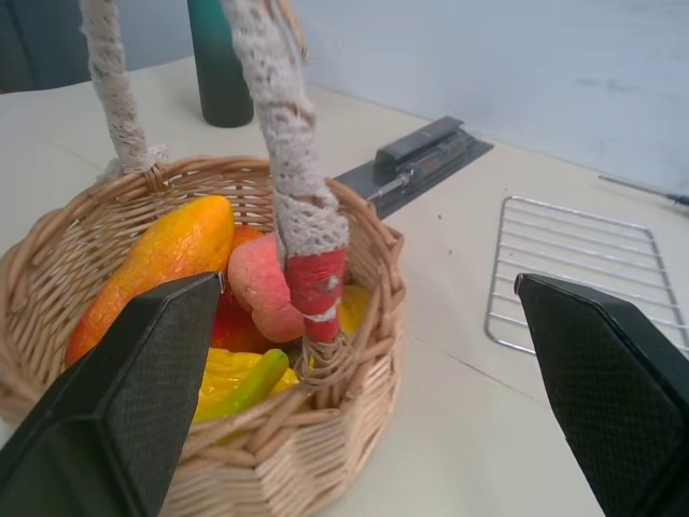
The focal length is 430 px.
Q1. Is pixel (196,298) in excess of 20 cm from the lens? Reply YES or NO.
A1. NO

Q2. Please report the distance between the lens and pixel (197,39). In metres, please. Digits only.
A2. 0.510

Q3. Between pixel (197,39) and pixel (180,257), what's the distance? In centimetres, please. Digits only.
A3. 39.3

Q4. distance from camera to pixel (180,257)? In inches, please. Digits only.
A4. 9.2

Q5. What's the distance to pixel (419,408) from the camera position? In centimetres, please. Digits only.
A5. 26.4

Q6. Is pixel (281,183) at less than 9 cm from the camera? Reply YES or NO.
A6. NO

